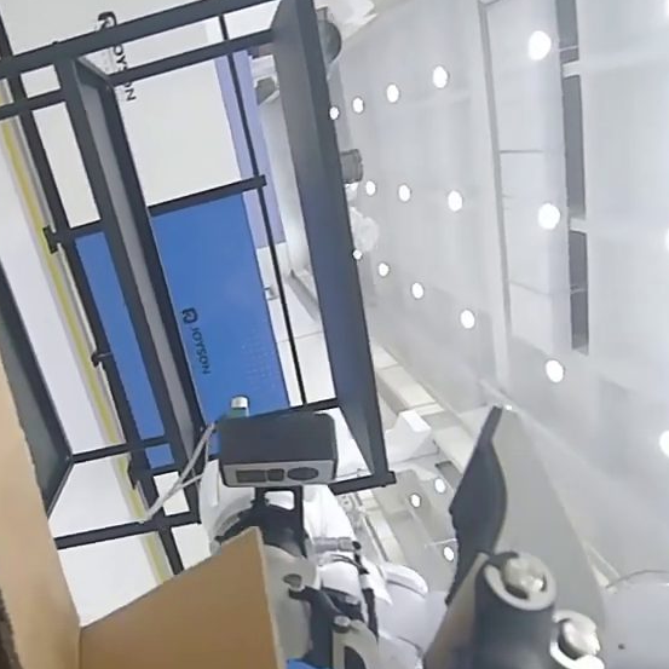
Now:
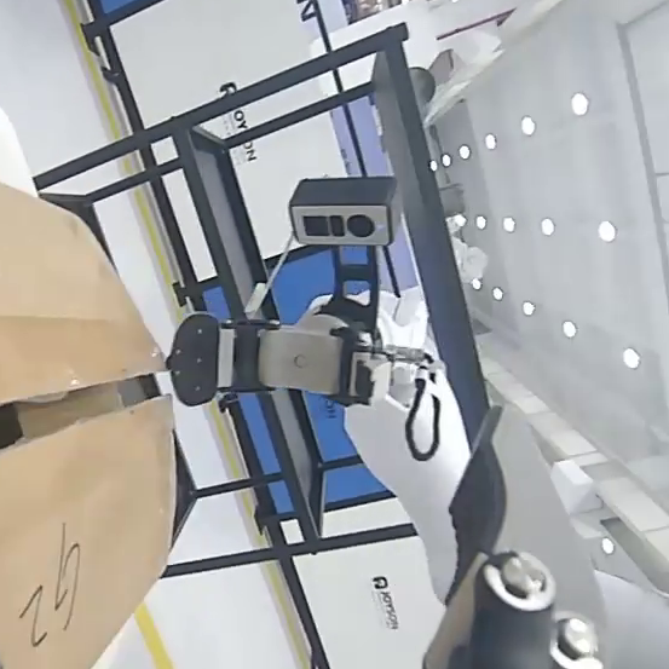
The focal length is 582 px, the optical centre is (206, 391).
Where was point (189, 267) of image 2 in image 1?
[60, 211]
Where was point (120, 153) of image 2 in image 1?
out of view
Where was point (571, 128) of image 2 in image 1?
[431, 100]
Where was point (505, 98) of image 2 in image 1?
[373, 63]
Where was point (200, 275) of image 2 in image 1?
[74, 220]
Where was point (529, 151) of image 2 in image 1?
[391, 118]
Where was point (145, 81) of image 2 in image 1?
[10, 1]
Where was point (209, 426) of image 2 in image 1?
[85, 389]
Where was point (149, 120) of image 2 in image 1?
[18, 45]
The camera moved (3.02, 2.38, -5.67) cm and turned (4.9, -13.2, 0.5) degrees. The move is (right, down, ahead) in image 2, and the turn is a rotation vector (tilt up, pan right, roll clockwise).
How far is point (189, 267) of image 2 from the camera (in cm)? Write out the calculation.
Same point in image 1: (60, 211)
Lens distortion: small
Without the rotation = (60, 211) rotated by (-4.9, 13.2, -0.5) degrees = (197, 270)
Disparity in x = 197 - 189 = 8 px, too small to triangulate
Estimated depth ≈ 312.0 cm
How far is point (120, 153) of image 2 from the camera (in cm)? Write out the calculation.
Same point in image 1: out of view, so can't triangulate
Estimated depth ≈ 93.5 cm
